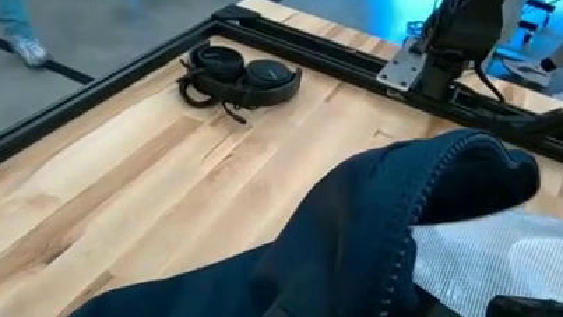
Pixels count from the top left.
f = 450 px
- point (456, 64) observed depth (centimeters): 61.7
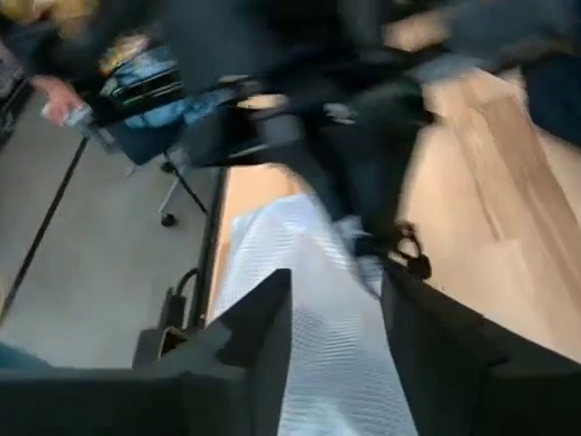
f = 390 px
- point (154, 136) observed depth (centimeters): 152.0
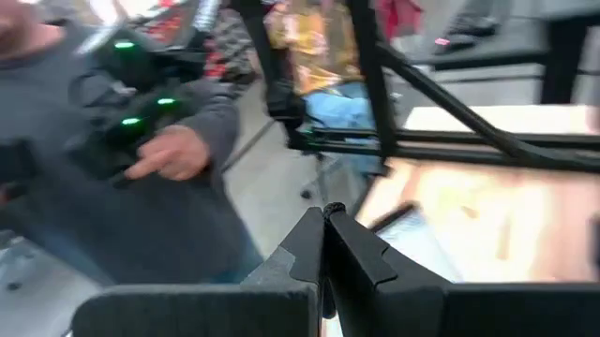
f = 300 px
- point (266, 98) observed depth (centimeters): 73.3
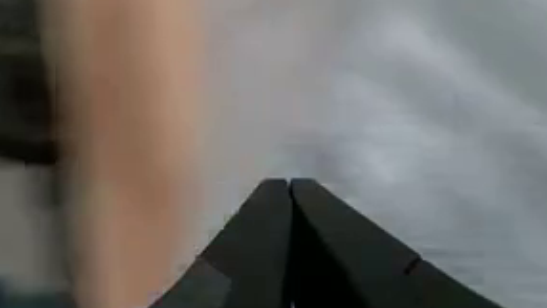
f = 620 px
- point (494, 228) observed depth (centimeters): 20.4
